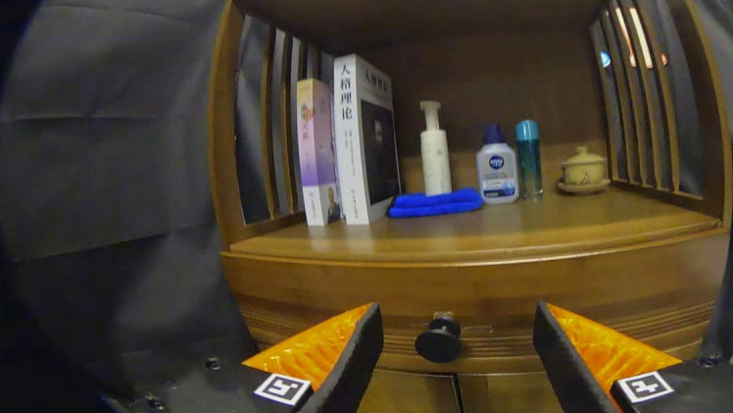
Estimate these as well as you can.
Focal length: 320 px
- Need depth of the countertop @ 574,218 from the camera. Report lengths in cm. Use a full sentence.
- The distance from the camera to the countertop @ 574,218 is 30.9 centimetres.
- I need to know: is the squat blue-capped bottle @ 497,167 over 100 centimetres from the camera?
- No
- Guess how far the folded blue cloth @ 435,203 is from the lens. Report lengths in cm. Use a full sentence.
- The range from the camera to the folded blue cloth @ 435,203 is 46.0 centimetres.
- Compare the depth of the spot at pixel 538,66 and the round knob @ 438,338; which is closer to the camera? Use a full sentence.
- The spot at pixel 538,66 and the round knob @ 438,338 differ in depth, and the closer of them is the round knob @ 438,338.
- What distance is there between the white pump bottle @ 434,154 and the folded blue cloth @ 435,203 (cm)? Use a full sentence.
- Measured in 3D, the distance from the white pump bottle @ 434,154 to the folded blue cloth @ 435,203 is 10.7 centimetres.
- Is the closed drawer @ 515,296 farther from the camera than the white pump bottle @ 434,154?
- No
